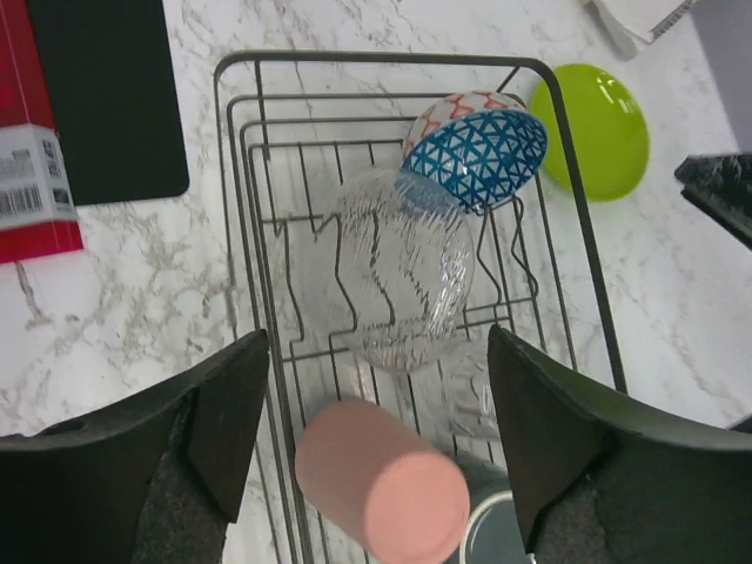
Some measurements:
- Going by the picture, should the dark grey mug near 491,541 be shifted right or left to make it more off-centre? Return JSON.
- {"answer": "right"}
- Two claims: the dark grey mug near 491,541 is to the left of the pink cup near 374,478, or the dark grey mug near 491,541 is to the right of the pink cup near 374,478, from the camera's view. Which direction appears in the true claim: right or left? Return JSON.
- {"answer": "right"}
